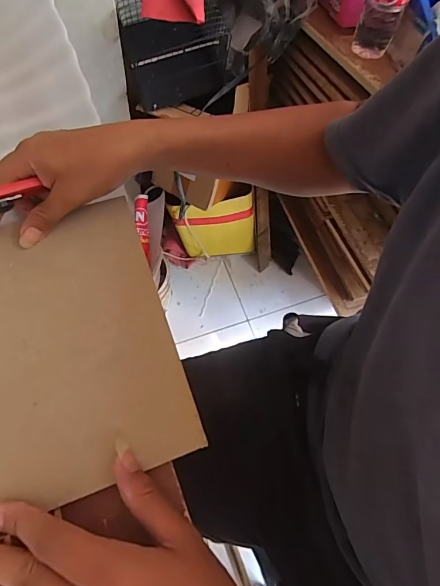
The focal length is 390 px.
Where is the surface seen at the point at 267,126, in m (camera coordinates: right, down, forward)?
(0.046, -0.163, 0.359)

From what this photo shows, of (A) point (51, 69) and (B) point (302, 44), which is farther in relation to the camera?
(B) point (302, 44)

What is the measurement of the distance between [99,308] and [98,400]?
0.071m

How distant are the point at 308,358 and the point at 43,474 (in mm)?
305

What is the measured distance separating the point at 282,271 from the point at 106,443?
1113mm

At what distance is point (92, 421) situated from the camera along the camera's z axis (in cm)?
30.6

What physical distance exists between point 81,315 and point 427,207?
0.273m

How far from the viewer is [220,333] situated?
1282 millimetres

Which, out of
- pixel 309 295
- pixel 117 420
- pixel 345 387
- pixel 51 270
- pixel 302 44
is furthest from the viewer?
pixel 309 295

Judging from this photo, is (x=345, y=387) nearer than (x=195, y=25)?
Yes

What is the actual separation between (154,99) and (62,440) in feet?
2.459

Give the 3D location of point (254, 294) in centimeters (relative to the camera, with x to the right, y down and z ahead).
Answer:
(10.9, -1.3, 133.2)

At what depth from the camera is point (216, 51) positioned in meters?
0.698

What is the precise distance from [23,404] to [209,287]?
3.378 feet

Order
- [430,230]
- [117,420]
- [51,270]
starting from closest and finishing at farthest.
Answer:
1. [430,230]
2. [117,420]
3. [51,270]

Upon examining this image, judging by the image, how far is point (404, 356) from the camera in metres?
0.290

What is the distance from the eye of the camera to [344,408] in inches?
14.86

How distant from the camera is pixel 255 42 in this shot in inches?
28.46

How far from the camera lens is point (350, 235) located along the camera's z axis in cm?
80.6

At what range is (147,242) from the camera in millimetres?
1035

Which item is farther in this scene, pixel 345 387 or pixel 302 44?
pixel 302 44

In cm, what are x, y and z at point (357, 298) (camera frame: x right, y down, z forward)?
(33.3, 0.0, 101.4)

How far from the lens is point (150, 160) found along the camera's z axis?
326 mm
